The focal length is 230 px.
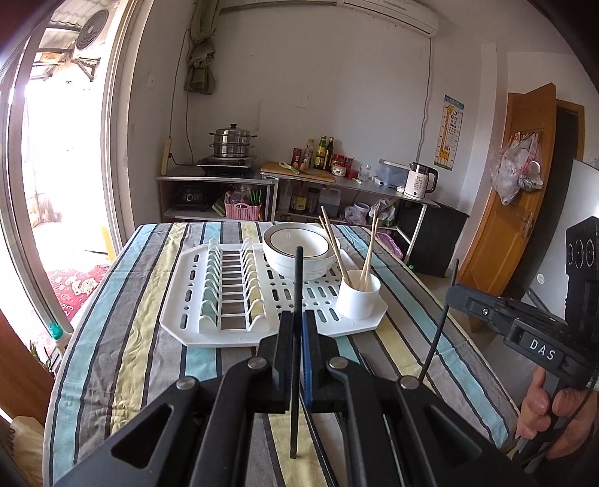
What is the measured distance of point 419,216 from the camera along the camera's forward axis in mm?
1463

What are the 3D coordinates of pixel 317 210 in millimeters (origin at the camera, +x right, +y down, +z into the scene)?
(159, -351, 1697)

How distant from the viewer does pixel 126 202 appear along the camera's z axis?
3.110 feet

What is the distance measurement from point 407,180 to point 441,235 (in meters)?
0.75

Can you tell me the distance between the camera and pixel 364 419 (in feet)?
0.17

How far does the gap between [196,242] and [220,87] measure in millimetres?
1442

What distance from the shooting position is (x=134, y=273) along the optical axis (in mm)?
402

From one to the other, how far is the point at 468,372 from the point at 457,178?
6.772ft

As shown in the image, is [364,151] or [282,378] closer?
[282,378]

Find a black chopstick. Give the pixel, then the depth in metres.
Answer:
(298, 285), 0.138 metres

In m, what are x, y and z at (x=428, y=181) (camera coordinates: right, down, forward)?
(0.862, -0.498, 1.269)

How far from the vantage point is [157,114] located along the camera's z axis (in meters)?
0.94

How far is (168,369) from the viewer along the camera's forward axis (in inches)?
9.88

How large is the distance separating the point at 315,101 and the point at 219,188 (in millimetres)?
931

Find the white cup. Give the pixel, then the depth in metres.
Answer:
(358, 300), 0.356 metres

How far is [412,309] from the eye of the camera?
0.43 meters

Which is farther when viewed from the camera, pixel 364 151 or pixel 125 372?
pixel 364 151

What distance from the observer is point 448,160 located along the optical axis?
1593mm

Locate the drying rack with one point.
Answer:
(187, 330)
